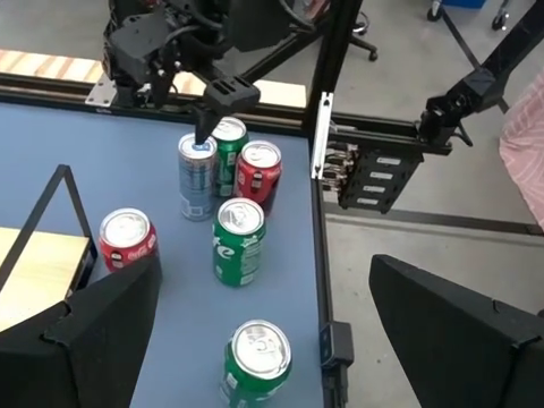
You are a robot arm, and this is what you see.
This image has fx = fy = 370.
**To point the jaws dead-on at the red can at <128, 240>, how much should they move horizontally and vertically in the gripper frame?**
left by 12.3cm, then down by 11.7cm

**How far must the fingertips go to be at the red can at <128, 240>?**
approximately 31.9cm

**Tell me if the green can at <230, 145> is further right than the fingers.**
no

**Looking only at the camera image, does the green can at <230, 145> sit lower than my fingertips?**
no

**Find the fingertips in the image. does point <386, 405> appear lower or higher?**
lower

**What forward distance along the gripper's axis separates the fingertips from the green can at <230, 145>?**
approximately 42.9cm

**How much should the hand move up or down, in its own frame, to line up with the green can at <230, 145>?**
down by 4.1cm

